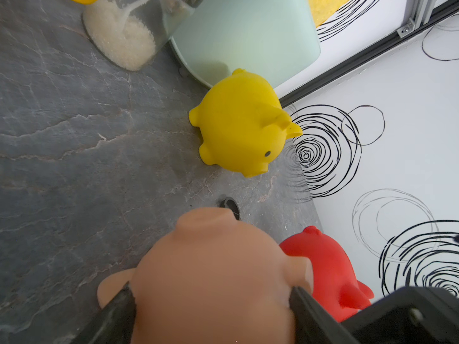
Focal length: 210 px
How wide is the yellow piggy bank @ (x=237, y=126) from the gripper's point of view in cm? Just the number.
Answer: 10.9
How far is the yellow piggy bank @ (x=237, y=126) from me, looking through this camera in cm? Just the number.
Answer: 23.0
I'd like the distance from the camera to the red piggy bank @ (x=325, y=268). [cm] Just the number.
Answer: 25.9
